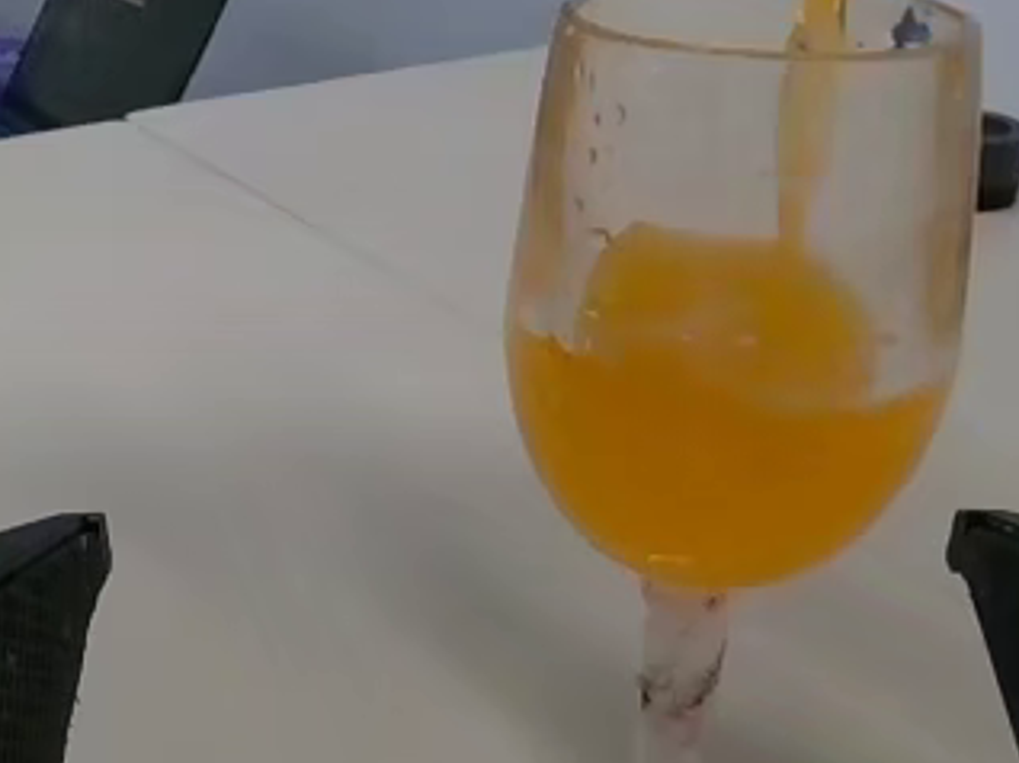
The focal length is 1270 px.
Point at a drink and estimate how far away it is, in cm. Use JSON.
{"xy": [716, 434], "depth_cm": 17.7}
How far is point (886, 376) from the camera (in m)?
0.18
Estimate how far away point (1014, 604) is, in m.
0.10
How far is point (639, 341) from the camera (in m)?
0.18
